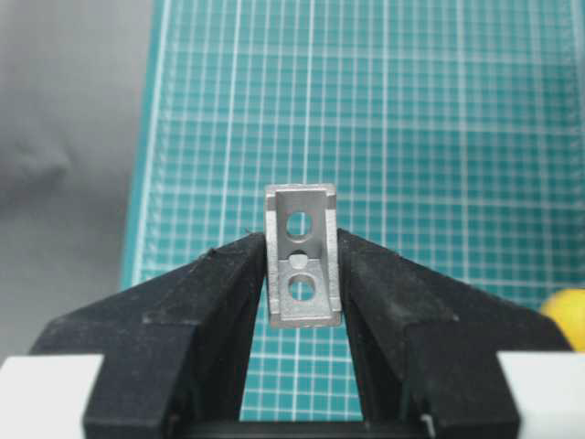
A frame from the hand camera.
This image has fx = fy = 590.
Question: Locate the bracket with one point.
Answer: <301, 257>

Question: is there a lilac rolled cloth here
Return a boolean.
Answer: False

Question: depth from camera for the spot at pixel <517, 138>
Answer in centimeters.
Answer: Around 36.7 centimetres.

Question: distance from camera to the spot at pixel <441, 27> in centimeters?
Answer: Around 38.4 centimetres.

